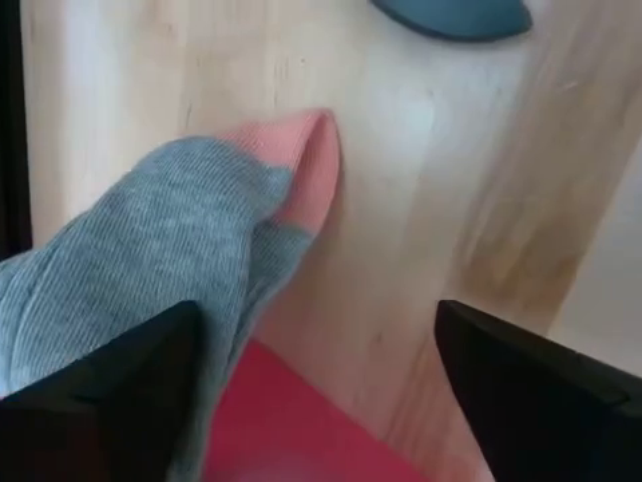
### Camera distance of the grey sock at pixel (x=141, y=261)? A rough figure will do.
About 10 cm.

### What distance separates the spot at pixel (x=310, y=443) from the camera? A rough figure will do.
Maybe 14 cm.

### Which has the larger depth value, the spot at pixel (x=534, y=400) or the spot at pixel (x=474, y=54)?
I think the spot at pixel (x=474, y=54).

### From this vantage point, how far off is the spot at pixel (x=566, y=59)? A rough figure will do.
The camera is 10 cm from the spot at pixel (x=566, y=59).

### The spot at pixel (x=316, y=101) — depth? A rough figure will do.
Around 13 cm.

